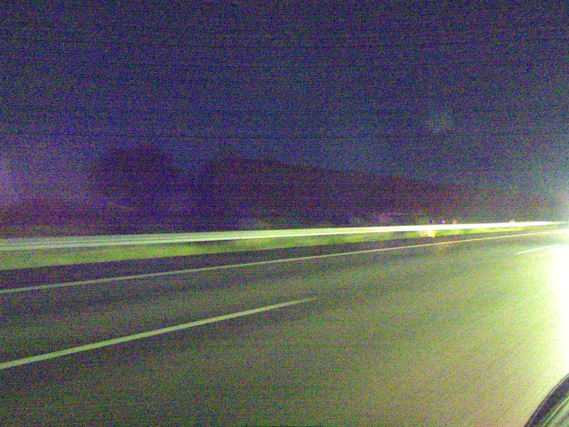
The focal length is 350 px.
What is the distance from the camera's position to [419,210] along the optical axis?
3278 cm

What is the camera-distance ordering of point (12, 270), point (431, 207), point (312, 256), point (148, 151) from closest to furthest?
point (12, 270) → point (312, 256) → point (431, 207) → point (148, 151)

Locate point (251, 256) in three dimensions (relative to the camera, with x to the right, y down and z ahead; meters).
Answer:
(-1.07, 1.36, 11.59)

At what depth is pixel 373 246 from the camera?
1538 centimetres

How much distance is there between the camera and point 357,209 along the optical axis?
28.1 meters

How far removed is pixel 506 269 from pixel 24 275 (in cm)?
1185

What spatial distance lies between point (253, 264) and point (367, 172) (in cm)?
2085

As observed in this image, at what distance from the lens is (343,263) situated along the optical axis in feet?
33.4

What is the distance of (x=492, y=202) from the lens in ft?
148

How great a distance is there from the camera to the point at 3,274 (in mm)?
8201

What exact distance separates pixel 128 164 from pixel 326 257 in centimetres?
3604

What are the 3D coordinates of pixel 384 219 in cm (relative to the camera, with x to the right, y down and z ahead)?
(786, 44, 2779)

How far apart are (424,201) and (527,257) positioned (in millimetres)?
23292

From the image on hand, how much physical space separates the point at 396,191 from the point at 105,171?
3067 centimetres

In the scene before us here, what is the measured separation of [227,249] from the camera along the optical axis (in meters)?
13.7

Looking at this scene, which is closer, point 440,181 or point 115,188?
point 440,181

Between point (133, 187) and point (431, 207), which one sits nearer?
point (431, 207)

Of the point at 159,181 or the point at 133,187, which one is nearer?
the point at 133,187

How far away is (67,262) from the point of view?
33.6 feet

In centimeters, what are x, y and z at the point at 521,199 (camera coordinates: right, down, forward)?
(3509, -193, 5218)

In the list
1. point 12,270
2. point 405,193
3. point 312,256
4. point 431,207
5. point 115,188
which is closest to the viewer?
point 12,270

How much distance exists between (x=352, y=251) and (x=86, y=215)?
3133 centimetres

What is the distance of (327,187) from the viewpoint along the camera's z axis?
25787 mm
